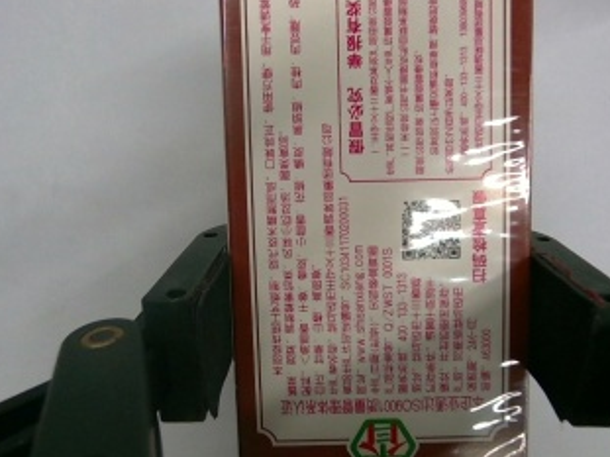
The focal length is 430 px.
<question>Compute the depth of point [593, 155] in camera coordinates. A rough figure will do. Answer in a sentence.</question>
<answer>From where the picture was taken, point [593, 155] is about 0.14m away.</answer>
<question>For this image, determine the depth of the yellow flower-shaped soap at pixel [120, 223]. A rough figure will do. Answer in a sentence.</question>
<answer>No yellow flower-shaped soap in view, so I can't say.</answer>
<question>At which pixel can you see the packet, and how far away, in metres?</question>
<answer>[375, 238], 0.08m</answer>
